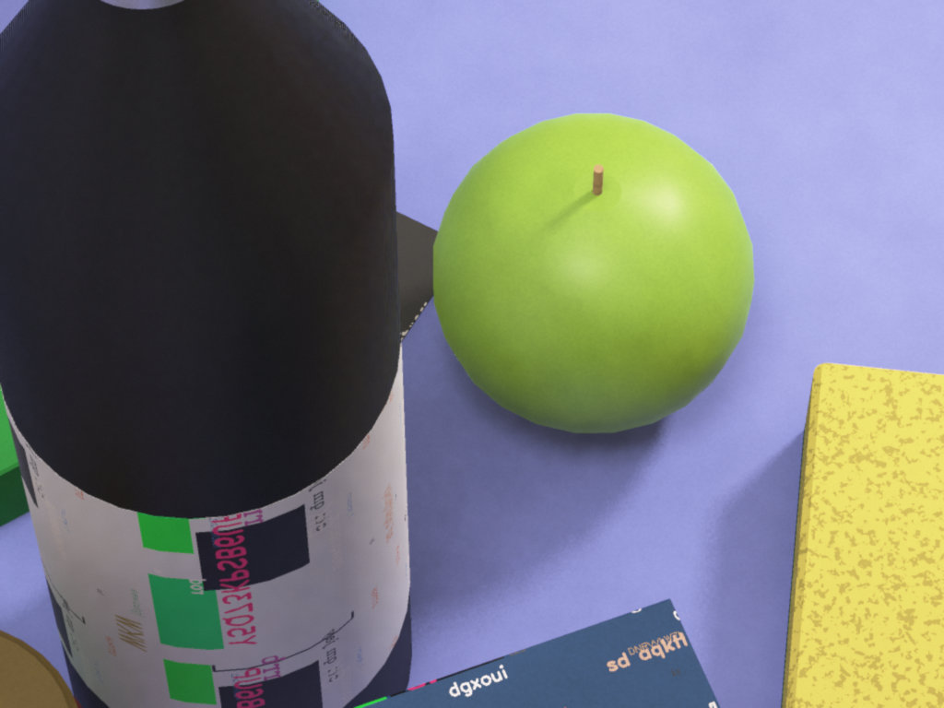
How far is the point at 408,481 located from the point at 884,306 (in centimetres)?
14.0

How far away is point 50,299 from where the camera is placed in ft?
2.152

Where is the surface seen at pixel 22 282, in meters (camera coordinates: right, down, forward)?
(-0.087, -0.014, 0.658)

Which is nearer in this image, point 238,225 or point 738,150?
point 238,225

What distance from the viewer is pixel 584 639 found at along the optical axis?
64.2cm

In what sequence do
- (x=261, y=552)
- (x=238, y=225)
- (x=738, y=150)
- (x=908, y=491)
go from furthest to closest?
(x=738, y=150) > (x=908, y=491) > (x=261, y=552) > (x=238, y=225)

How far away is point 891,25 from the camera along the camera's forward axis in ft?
3.209

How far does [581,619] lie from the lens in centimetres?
88.0

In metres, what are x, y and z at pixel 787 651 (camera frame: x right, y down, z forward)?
(0.080, 0.075, 0.859)

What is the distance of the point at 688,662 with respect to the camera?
25.20 inches

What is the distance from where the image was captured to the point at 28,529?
2.933 ft

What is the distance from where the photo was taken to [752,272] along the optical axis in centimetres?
88.0

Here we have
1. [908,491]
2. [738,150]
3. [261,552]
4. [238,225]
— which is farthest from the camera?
[738,150]

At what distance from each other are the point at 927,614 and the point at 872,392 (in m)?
0.064

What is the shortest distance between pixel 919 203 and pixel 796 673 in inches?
6.69

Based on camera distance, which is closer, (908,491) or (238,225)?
(238,225)

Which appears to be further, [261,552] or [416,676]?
[416,676]

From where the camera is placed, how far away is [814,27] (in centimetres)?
97.8

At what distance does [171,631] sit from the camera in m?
0.767

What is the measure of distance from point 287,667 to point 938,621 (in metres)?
0.167

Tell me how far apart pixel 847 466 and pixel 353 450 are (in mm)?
183

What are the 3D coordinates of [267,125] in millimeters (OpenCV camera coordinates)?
(-38, -43, 641)

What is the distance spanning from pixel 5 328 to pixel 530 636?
235mm
